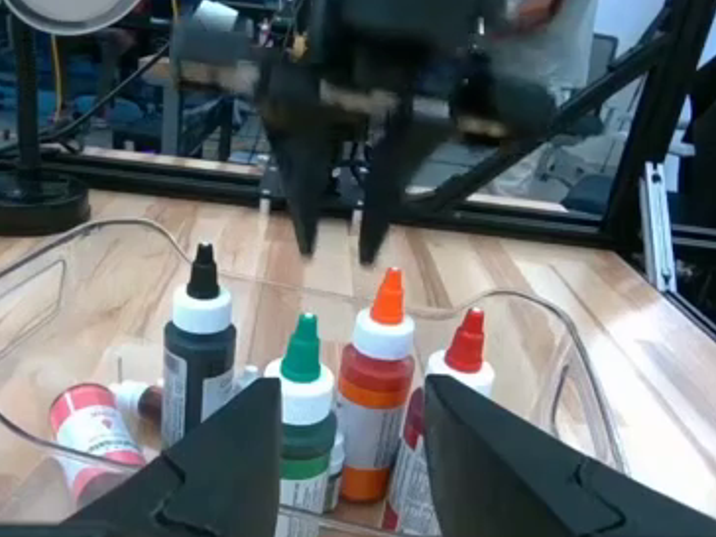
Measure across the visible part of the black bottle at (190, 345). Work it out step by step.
Real size ≈ 3.3 cm
Opposite edges: (163, 345), (234, 347)
Size in pixels = √((234 - 163)² + (347 - 345)²) = 71 px
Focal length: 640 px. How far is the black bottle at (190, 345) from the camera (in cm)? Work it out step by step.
Distance from the camera = focal length × real size / size in pixels = 640 × 3.3 / 71 = 29.7 cm
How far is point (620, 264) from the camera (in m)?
0.74
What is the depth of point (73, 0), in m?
0.52
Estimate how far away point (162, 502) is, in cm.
6.4
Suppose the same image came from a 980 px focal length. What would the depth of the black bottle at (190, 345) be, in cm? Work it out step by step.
Distance from the camera = focal length × real size / size in pixels = 980 × 3.3 / 71 = 45.5 cm
